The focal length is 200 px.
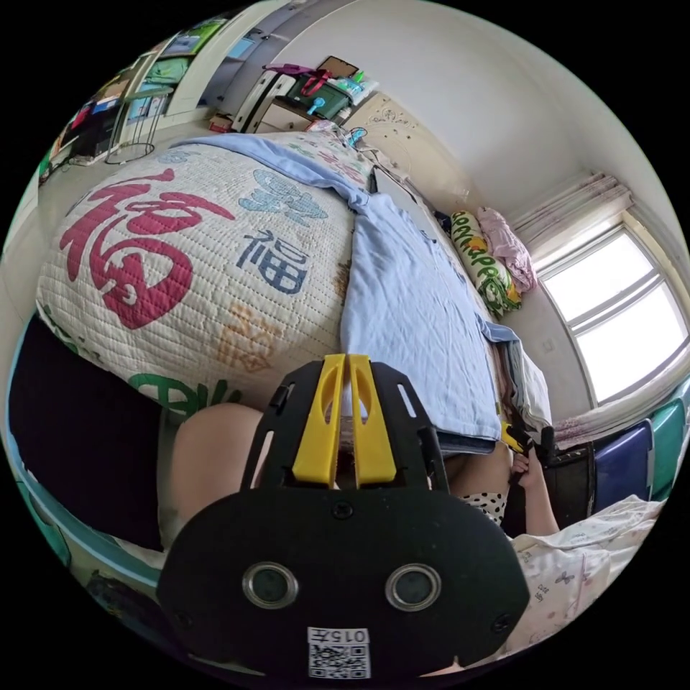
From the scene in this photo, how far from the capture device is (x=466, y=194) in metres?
2.241

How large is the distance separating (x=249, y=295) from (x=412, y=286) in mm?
453

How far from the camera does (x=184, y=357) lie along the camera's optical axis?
0.787 feet

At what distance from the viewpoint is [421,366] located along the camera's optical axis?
16.36 inches

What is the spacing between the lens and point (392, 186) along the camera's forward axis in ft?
4.499

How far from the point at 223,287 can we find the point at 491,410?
85.2cm

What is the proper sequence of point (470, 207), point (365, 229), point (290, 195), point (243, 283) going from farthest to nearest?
point (470, 207) > point (365, 229) > point (290, 195) > point (243, 283)

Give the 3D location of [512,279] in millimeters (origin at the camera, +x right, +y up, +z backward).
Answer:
(1982, 868, -1827)

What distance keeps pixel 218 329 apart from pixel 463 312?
91.7 cm

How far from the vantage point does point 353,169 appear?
951 millimetres

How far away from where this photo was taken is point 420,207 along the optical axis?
1.755m

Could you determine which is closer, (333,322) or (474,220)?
(333,322)

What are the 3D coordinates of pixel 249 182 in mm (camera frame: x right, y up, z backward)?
(-225, 392, -334)

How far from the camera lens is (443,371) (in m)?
0.474

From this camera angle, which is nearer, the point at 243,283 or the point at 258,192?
the point at 243,283

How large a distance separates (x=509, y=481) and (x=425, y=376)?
0.773m

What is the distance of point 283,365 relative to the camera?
0.299 metres

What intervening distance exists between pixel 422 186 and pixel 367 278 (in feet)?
10.513

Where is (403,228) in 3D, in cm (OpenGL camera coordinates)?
(25.2, 54.3, -77.5)

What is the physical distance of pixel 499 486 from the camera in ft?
1.921

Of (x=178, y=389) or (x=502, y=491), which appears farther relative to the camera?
(x=502, y=491)

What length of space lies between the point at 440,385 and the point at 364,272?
31.0cm

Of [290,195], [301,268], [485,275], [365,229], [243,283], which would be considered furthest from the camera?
[485,275]
